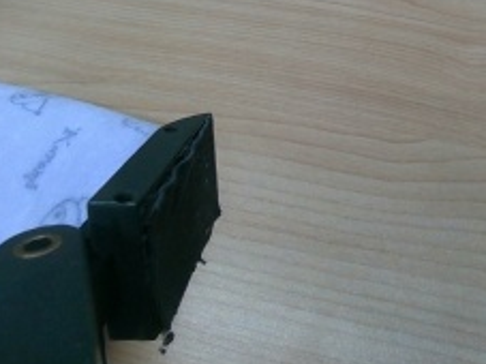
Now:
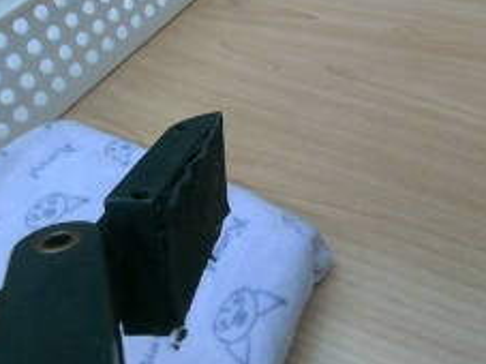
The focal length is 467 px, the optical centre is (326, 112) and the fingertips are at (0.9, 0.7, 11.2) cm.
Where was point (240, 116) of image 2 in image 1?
[95, 36]
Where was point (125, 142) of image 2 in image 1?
out of view
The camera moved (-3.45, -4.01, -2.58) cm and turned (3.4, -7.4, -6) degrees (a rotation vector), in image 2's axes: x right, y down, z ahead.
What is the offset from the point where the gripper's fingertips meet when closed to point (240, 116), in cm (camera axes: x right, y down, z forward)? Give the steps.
Same point in image 1: (95, 36)
Lens distortion: small
With the camera's turn undone = (95, 36) rotated by (-3.4, 7.4, 6) degrees = (175, 48)
Shift in y = 48 - 116 = -68 px
Pixels from centre = 48 - 112 = -64 px
Depth = (focal length · move down - pixels from centre · move ahead) / shift = (467 · (-4.01) - (-64) · (-2.58)) / (-68) = (-1872.67 - 165.12) / (-68) = -2037.79 / (-68) = 30.0 cm
Right of the camera = (x - centre x) · depth / focal length = (240 - 326) · 30.0 / 467 = -5.5 cm
Down from the camera = (y - centre y) · depth / focal length = (116 - 112) · 30.0 / 467 = 0.3 cm
From the fingertips = (right, down, depth) - fingertips = (-5.5, 0.3, 30.0) - (0.9, 0.7, 11.2) = (-6.4, -0.4, 18.8) cm
Between the fingers? no
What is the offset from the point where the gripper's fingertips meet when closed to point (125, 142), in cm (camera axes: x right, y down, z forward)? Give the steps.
Same point in image 1: out of view, so can't triangulate
Estimated depth ≈ 26.6 cm
Right of the camera = (x - centre x) · depth / focal length = (125 - 326) · 26.6 / 467 = -11.4 cm
Down from the camera = (y - centre y) · depth / focal length = (142 - 112) · 26.6 / 467 = 1.7 cm
From the fingertips = (right, down, depth) - fingertips = (-11.4, 1.7, 26.6) - (0.9, 0.7, 11.2) = (-12.3, 1.0, 15.4) cm
Between the fingers? no
